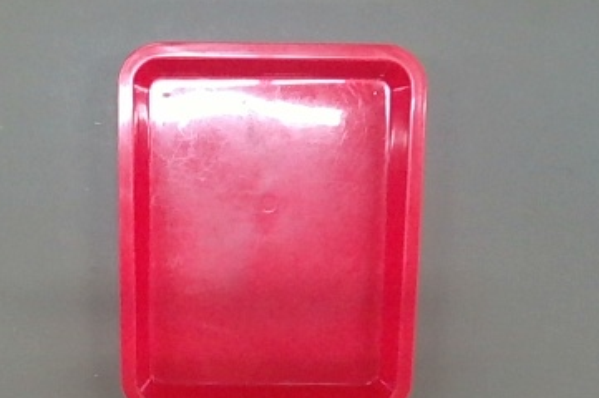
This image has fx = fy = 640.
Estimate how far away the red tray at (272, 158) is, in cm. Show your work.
True span: about 26.2 cm
Opposite edges: (122, 230), (419, 232)
Span in pixels = sqrt((419 - 122)^2 + (232 - 230)^2) = 297 px
Distance = focal length * true span / span in pixels = 640 * 26.2 / 297 = 56.5 cm
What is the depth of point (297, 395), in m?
0.599
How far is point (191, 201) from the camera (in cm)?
59.0
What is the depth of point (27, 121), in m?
0.581
